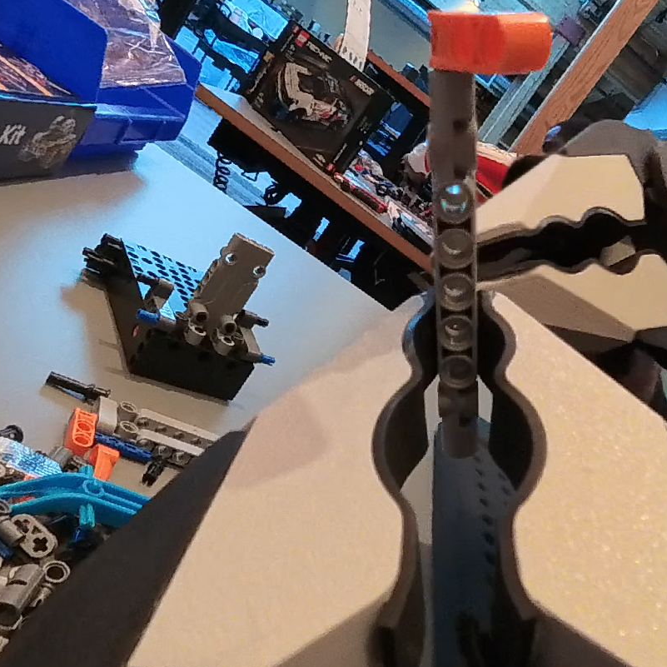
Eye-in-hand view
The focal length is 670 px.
### I'm trying to figure out if the orange connector seen at 489,42 or the black part-built block seen at 191,317 is closer to the camera. Which?
the orange connector

### is the spot at pixel 96,281 behind the grey beam assembly seen at 455,231 depth-wise
Return a boolean.
true

### The spot at pixel 492,563 is how far from the camera?
343 mm

### The spot at pixel 588,370 and the spot at pixel 648,534: which of them is farther from the lens?
the spot at pixel 588,370

### Work out how far the spot at pixel 311,296 is from the camera's viewpoint.
633 mm

### For this photo, is the spot at pixel 1,495 or the spot at pixel 392,372 closer to the camera?
the spot at pixel 392,372

